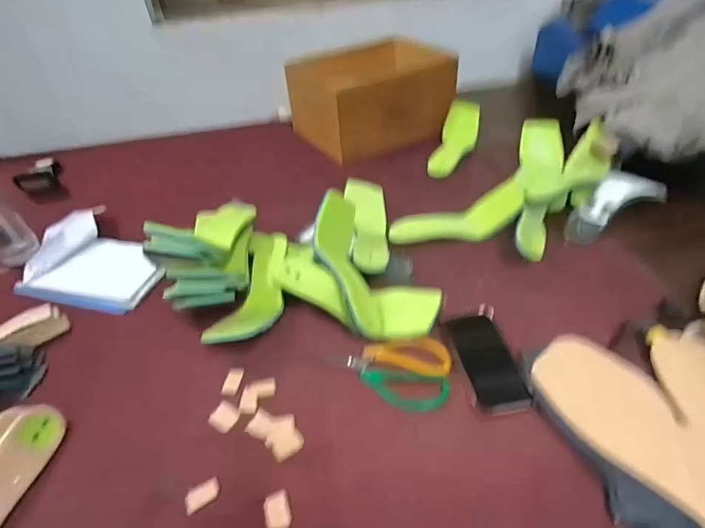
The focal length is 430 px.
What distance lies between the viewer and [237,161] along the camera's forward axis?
1.11 m

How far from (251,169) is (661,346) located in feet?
3.13

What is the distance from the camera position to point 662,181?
785mm

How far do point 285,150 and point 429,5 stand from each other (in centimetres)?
59.0

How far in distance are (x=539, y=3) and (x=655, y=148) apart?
0.67 metres

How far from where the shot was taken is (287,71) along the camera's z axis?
1.03 meters

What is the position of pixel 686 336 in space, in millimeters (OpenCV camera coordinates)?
(424, 92, 549)

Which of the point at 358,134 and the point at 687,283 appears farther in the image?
the point at 358,134

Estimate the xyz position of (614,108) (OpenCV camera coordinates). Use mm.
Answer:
(506, -301, 836)

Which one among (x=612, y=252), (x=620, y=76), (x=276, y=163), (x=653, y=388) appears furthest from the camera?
(x=276, y=163)

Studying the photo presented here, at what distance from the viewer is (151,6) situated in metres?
1.03

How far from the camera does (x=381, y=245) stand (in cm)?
68.9

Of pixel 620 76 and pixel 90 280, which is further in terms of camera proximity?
pixel 620 76

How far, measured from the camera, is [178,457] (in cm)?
48.3

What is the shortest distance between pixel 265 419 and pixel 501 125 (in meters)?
1.09

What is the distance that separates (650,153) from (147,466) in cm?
90.3

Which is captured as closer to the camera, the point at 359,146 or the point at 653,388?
the point at 653,388

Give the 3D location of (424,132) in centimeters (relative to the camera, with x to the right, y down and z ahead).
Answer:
(16.7, -30.5, 99.9)

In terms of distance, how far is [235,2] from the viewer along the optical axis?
109.6 cm

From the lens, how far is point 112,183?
89.3 centimetres

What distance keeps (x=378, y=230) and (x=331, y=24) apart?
2.709 feet

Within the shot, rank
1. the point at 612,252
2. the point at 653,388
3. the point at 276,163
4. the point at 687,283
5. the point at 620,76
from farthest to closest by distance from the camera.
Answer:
the point at 276,163
the point at 620,76
the point at 612,252
the point at 687,283
the point at 653,388

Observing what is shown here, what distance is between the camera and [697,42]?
0.87 meters
